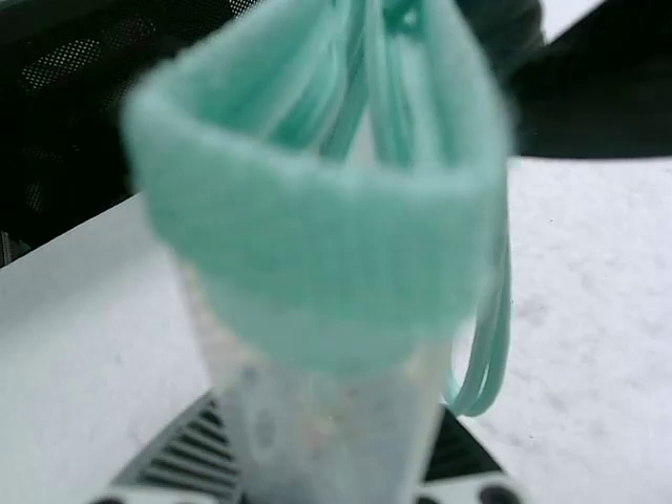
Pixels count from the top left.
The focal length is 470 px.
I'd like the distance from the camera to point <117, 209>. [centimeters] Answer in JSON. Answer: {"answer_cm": 46.9}
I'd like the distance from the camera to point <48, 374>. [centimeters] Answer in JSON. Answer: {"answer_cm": 34.3}
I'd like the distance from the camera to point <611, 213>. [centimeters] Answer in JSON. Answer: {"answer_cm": 32.7}
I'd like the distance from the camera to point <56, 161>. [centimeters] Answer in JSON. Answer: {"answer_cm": 50.5}
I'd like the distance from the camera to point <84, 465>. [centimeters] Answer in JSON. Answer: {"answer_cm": 28.8}
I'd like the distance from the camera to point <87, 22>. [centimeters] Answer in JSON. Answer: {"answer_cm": 39.6}
